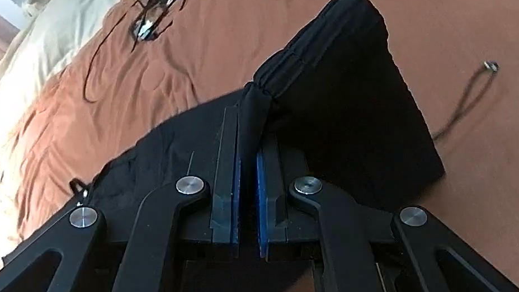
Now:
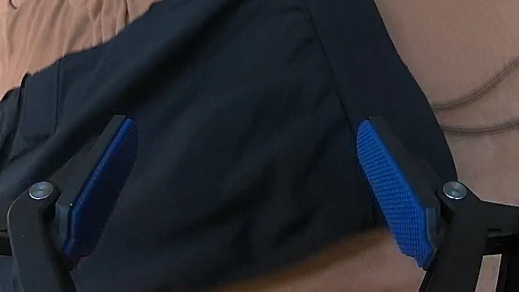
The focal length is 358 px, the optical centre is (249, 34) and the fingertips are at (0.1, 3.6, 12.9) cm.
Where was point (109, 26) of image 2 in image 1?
[181, 98]
